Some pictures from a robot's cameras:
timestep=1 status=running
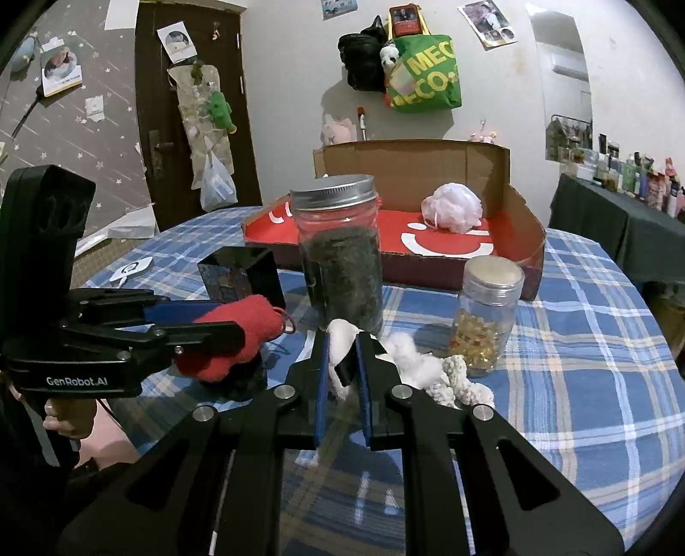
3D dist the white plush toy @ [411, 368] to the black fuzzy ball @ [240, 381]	113 mm
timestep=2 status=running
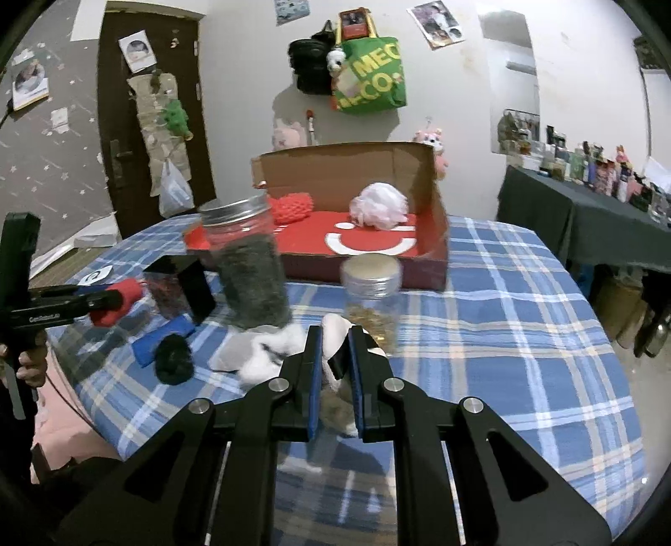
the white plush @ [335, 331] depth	122 mm
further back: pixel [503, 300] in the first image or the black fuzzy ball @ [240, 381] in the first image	the black fuzzy ball @ [240, 381] in the first image
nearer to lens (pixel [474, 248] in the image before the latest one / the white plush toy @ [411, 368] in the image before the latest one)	the white plush toy @ [411, 368] in the image before the latest one
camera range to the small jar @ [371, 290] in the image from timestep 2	164 mm
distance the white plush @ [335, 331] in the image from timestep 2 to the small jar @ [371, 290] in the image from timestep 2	51 mm
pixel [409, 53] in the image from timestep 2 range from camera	920 mm
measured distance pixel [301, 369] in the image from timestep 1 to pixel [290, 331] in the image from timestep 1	141 mm
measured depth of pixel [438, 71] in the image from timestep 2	927 mm
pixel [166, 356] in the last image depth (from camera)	176 mm
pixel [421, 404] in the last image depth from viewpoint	68 mm
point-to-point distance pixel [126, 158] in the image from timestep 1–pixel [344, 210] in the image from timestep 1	1257 mm
